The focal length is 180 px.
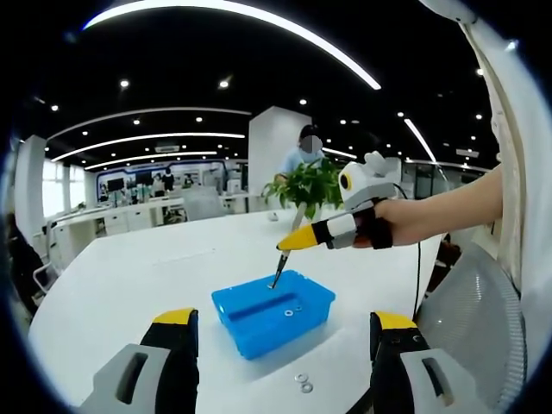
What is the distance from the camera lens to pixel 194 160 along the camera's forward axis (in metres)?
4.62

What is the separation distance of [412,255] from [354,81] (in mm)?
2979

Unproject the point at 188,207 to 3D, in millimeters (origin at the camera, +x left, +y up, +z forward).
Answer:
(953, 172, 1577)

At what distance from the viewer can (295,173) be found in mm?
799

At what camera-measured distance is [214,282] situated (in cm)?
39.1

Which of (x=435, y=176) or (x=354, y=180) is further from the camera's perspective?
(x=435, y=176)

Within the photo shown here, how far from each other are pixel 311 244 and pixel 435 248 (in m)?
0.67

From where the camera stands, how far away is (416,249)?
0.56 m

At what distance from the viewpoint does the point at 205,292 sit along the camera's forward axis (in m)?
0.35

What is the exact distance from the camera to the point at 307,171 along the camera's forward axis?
2.575ft

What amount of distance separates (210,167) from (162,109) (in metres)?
2.43

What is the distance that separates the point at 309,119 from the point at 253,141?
4.362ft

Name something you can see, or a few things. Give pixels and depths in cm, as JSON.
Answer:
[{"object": "potted plant", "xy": [310, 186], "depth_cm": 73.1}]

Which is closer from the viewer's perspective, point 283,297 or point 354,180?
point 354,180

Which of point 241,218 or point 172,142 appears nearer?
point 241,218

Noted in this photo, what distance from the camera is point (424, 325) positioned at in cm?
21.8

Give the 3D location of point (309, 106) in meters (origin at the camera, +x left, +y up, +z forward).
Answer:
(-0.471, 2.494, 3.219)

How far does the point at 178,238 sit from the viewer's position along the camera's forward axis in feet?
2.32
